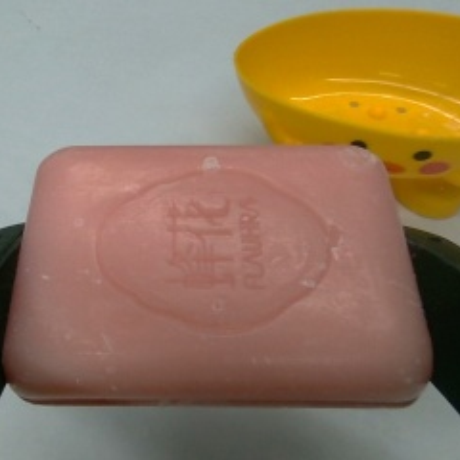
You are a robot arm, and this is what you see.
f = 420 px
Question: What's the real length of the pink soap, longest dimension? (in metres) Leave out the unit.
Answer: 0.072

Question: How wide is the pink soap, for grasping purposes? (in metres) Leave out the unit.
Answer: 0.048

